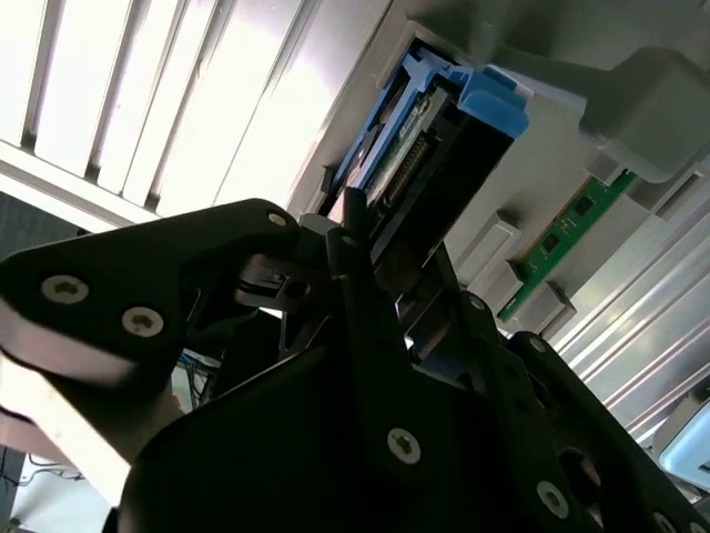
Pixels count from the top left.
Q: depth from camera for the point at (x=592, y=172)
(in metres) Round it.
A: about 0.26 metres
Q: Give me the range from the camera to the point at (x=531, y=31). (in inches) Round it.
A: about 9 inches
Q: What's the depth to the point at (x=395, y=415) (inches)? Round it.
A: about 3 inches
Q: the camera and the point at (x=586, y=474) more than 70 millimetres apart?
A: yes
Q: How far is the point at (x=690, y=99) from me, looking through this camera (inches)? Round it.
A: about 5 inches
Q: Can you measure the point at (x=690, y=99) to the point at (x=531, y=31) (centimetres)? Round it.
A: about 14 centimetres
